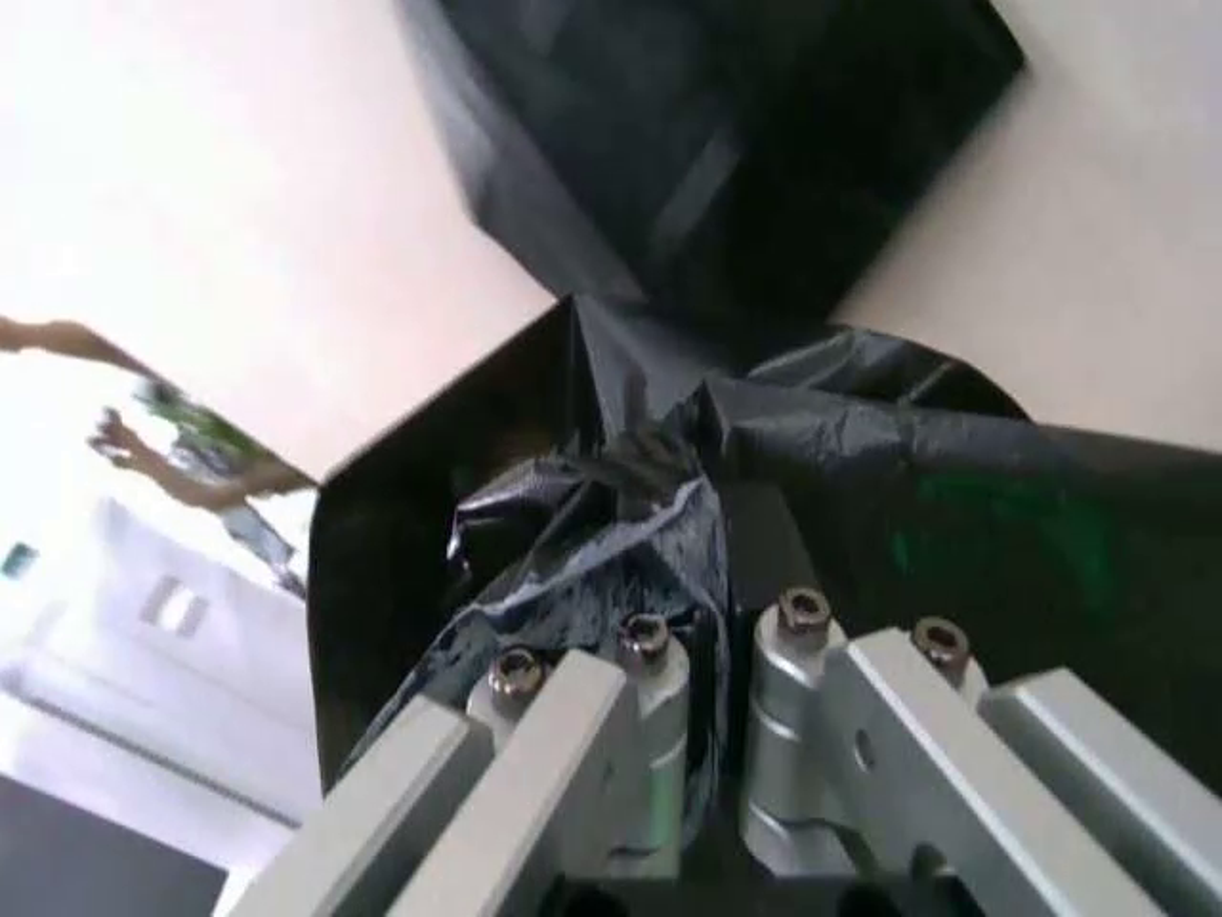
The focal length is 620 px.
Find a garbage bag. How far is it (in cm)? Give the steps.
Position in the image: (676, 153)
Endpoints: (451, 157), (949, 157)
Size in pixels = 949 − 451 = 498 px
Real size ≈ 33.2 cm
Distance = focal length × real size / size in pixels = 620 × 33.2 / 498 = 41.3 cm
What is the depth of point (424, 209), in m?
0.502
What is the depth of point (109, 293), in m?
0.614
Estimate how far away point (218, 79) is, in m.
0.469
